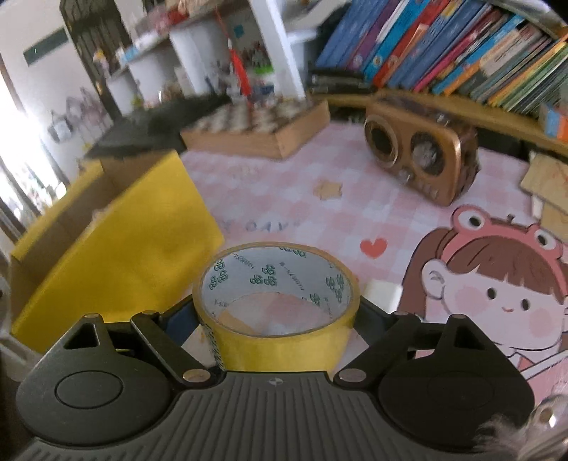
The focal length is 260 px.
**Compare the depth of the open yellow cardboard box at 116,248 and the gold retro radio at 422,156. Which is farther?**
The gold retro radio

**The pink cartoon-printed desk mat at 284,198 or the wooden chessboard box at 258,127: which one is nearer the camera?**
The pink cartoon-printed desk mat

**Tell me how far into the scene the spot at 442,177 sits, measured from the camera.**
Approx. 20.8 centimetres

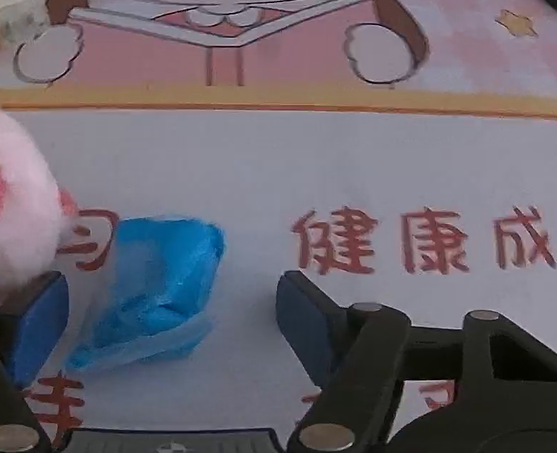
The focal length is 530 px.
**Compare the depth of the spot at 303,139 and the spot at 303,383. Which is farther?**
The spot at 303,139

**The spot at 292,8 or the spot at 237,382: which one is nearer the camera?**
The spot at 237,382

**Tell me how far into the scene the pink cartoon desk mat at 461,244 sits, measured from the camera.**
Approx. 18.7 centimetres

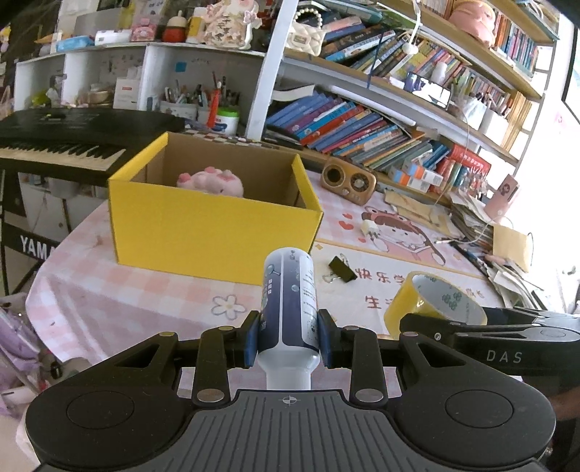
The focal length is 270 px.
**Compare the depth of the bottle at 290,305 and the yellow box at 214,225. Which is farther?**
The yellow box

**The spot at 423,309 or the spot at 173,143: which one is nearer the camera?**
The spot at 423,309

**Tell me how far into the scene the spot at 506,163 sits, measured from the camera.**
Approx. 78.3 centimetres

